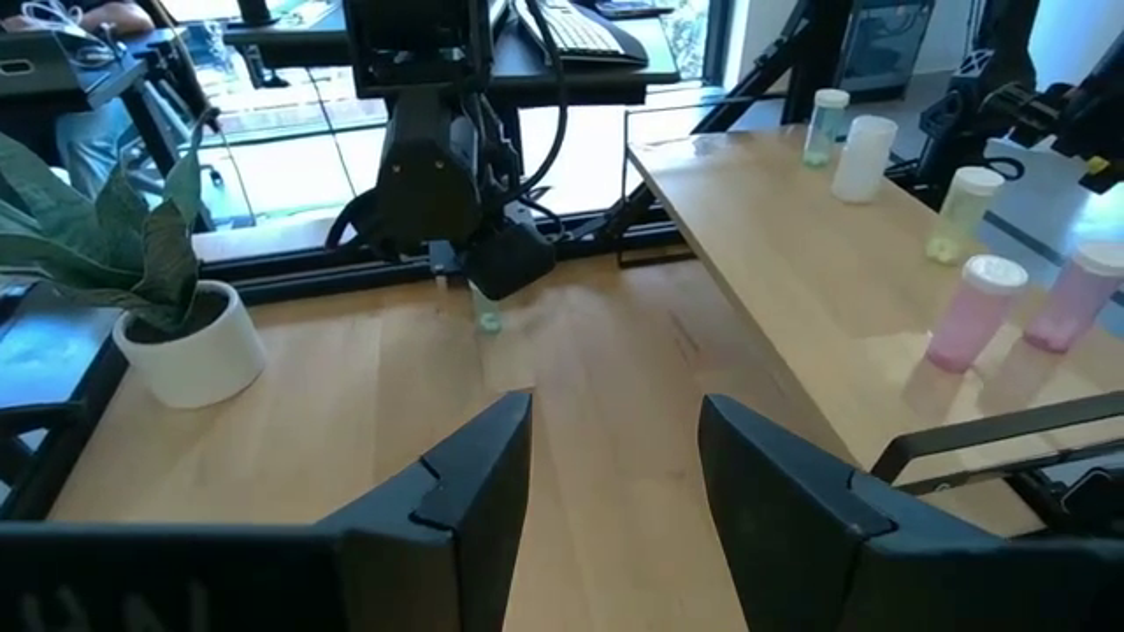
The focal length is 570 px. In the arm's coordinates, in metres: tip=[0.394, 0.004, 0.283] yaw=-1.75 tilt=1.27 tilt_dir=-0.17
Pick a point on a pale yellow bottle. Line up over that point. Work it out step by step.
Pale yellow bottle: at (977, 183)
Spot straight below the gripper: below the picture
Error right in the picture: about 0.246 m
Error up in the picture: about 0.259 m
Picture right, in the arm's axes = (cos(yaw), sin(yaw)) = (cos(-1.75), sin(-1.75)) = (-0.178, -0.984)
Picture up, in the arm's axes = (-sin(yaw), cos(yaw)) = (0.984, -0.178)
Move = error right * picture right + error up * picture up = 0.246 * (-0.178, -0.984) + 0.259 * (0.984, -0.178) = (0.211, -0.288) m
New position = tip + move = (0.394, 0.004) + (0.211, -0.288) = (0.605, -0.284) m
Distance to move = sqrt(0.211^2 + (-0.288)^2) = 0.357 m
Lined up before the move (within 0.02 m)? 0.357 >= 0.02, so no
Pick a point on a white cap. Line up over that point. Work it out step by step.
White cap: at (996, 274)
Spot straight below the gripper: below the picture
Error right in the picture: about 0.201 m
Error up in the picture: about 0.161 m
Picture right, in the arm's axes = (cos(yaw), sin(yaw)) = (cos(-1.75), sin(-1.75)) = (-0.178, -0.984)
Picture up, in the arm's axes = (-sin(yaw), cos(yaw)) = (0.984, -0.178)
Move = error right * picture right + error up * picture up = 0.201 * (-0.178, -0.984) + 0.161 * (0.984, -0.178) = (0.123, -0.226) m
New position = tip + move = (0.394, 0.004) + (0.123, -0.226) = (0.517, -0.222) m
Distance to move = sqrt(0.123^2 + (-0.226)^2) = 0.257 m
Lined up before the move (within 0.02 m)? 0.257 >= 0.02, so no
